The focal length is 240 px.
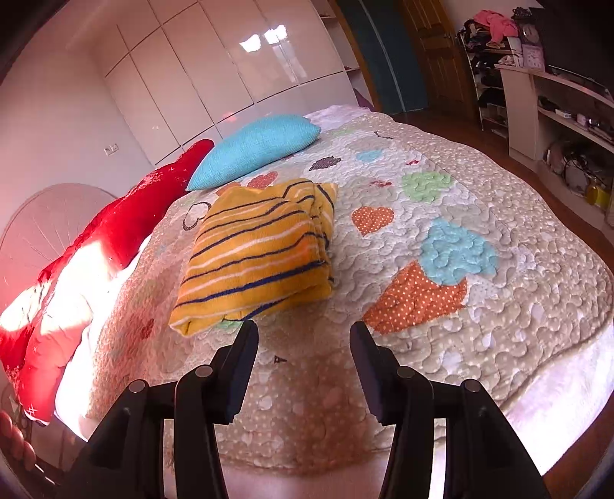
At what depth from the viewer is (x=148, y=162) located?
1.947 m

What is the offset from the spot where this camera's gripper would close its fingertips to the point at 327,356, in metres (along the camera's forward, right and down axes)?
(0.057, 0.019, 0.040)

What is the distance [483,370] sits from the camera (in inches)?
4.83

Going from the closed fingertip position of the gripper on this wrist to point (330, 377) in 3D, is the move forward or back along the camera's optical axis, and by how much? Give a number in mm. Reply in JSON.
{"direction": "forward", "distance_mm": 43}

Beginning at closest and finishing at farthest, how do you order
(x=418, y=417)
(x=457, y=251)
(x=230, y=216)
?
(x=418, y=417) < (x=457, y=251) < (x=230, y=216)

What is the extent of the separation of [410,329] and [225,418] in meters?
0.158

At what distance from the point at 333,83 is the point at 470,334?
2.198 meters

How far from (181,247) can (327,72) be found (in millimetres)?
1982

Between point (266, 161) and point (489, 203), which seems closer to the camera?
point (489, 203)

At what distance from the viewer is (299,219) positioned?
9.61 inches

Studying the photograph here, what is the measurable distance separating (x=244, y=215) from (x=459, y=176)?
1.042 feet

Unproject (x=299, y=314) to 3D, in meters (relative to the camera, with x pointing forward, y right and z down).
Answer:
(0.230, -0.004, 0.050)

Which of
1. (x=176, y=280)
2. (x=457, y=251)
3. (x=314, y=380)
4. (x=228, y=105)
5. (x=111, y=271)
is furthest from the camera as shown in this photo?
(x=228, y=105)

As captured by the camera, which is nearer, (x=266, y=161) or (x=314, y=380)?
(x=314, y=380)

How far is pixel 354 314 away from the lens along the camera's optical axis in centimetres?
20.5

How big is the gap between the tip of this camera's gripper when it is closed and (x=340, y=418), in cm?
8.3

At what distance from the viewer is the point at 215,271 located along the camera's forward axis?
10.03 inches

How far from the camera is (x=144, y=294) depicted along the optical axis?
1.390ft

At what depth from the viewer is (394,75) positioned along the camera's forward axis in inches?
82.69

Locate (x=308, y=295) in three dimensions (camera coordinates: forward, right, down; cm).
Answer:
(22.6, 0.5, 3.0)

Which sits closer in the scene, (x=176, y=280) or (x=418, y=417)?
(x=418, y=417)

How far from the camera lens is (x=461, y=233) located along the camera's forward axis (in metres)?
0.212

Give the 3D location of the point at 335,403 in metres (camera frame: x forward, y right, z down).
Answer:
(0.155, 0.024, 0.105)

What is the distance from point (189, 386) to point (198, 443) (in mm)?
25

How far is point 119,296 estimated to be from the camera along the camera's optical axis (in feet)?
1.509

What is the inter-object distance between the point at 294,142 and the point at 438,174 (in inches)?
16.67

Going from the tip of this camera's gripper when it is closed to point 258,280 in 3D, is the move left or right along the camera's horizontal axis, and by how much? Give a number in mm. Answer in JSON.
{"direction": "left", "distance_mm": 43}
